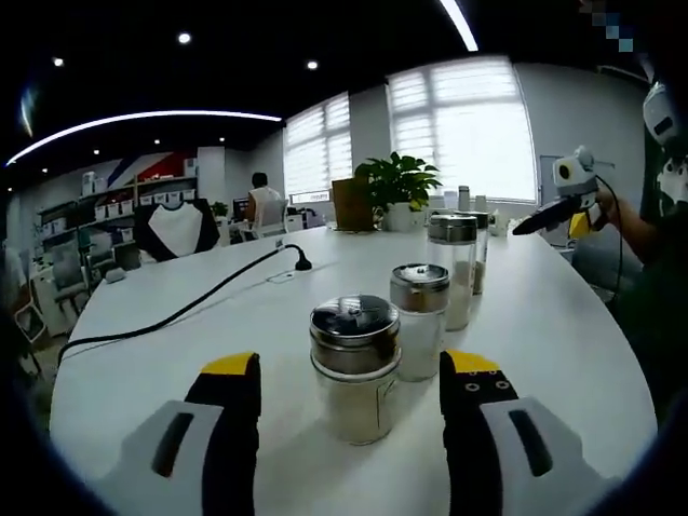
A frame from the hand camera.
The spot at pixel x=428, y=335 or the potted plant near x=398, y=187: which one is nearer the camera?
I'd say the spot at pixel x=428, y=335.

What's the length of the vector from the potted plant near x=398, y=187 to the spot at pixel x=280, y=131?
The distance is about 13.3 feet.

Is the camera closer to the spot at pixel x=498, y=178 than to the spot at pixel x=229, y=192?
yep

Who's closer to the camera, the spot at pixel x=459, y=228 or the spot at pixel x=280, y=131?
Looks like the spot at pixel x=459, y=228.

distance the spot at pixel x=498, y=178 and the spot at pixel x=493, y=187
Estimated: 0.4 feet.

